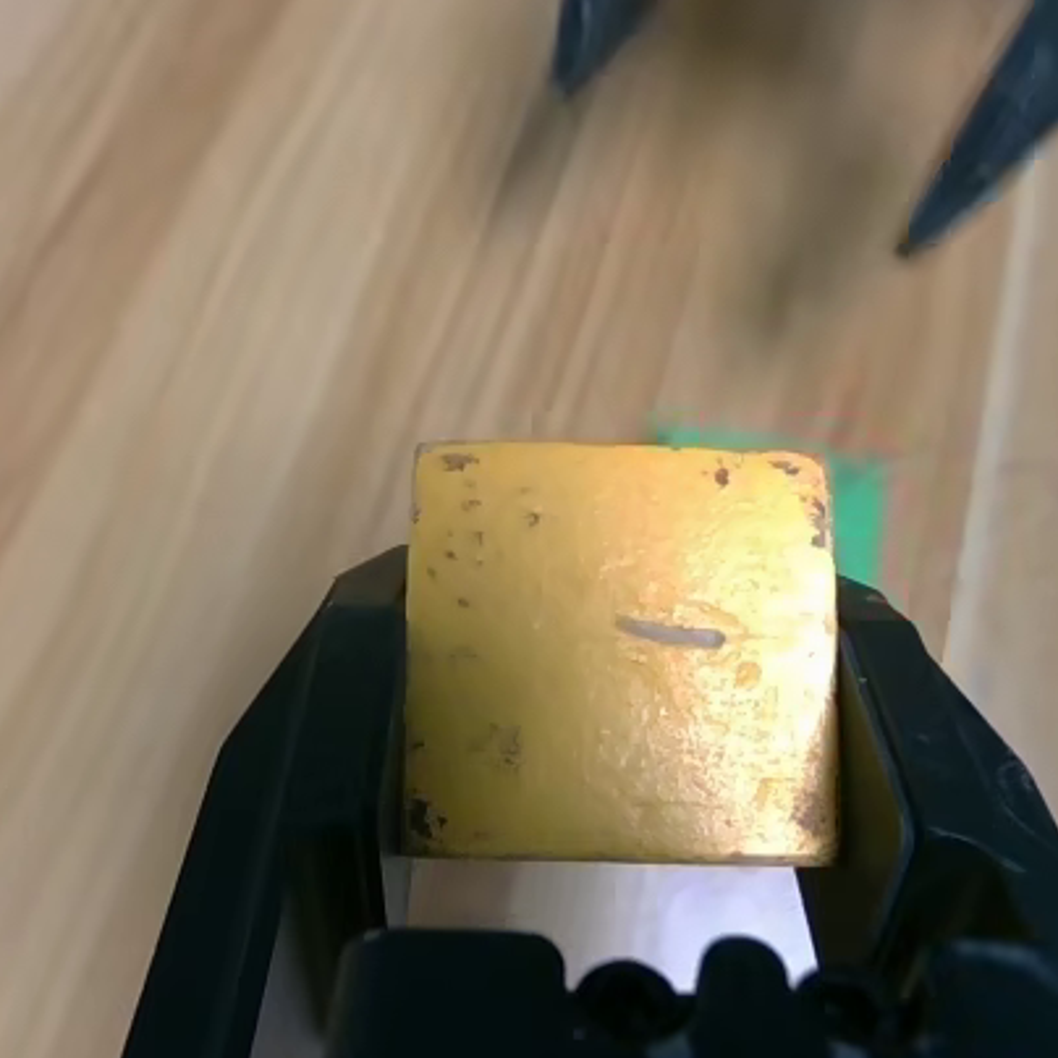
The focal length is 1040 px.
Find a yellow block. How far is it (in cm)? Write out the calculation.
Location: (621, 608)
Endpoints: (408, 649), (833, 656)
Size in the image = √((833 - 408)² + (656 - 649)²) = 425 px
Real size ≈ 4.1 cm
Depth = focal length · real size / size in the image = 1040 · 4.1 / 425 = 10.0 cm
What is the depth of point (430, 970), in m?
0.062
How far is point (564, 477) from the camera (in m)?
0.105
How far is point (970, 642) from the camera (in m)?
0.237
